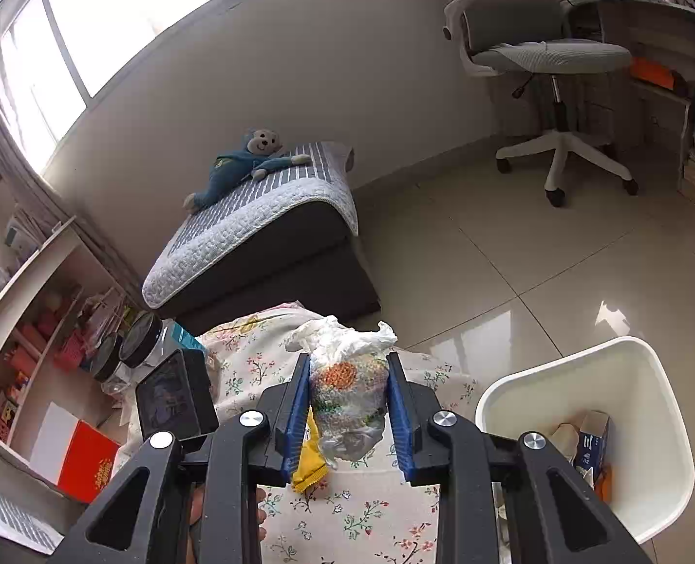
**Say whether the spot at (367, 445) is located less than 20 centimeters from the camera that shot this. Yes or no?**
yes

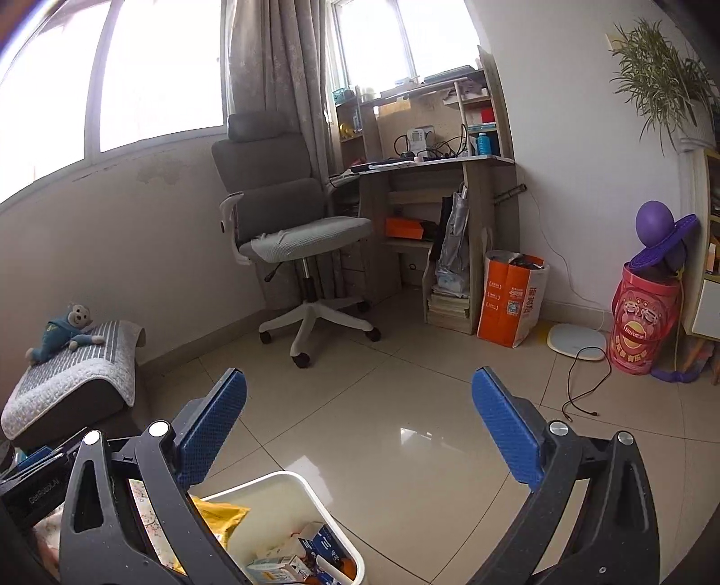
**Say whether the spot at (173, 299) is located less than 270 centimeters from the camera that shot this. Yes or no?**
yes

